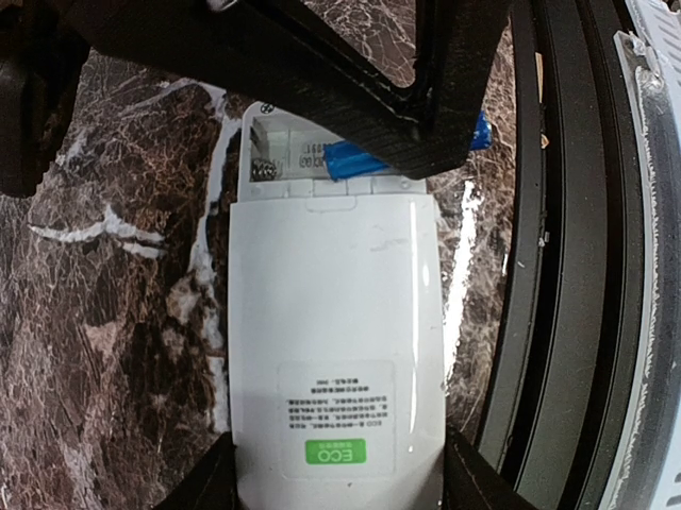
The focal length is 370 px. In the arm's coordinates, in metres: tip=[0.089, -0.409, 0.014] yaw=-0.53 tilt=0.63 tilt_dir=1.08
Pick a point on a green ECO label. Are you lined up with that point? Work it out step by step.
Green ECO label: at (332, 451)
Going straight down, the gripper lands at: (340, 449)
Offset right in the picture: about -0.001 m
Offset up in the picture: about 0.004 m
Picture right, in the arm's axes = (cos(yaw), sin(yaw)) = (cos(-0.53), sin(-0.53)) = (0.863, -0.506)
Picture up, in the arm's axes = (-sin(yaw), cos(yaw)) = (0.506, 0.863)
Move = offset right * picture right + offset up * picture up = -0.001 * (0.863, -0.506) + 0.004 * (0.506, 0.863) = (0.001, 0.004) m
Goal = tip + move = (0.089, -0.409) + (0.001, 0.004) = (0.090, -0.405) m
Length of the move = sqrt(0.001^2 + 0.004^2) = 0.004 m
Lined up (within 0.02 m)? 0.004 < 0.02, so yes
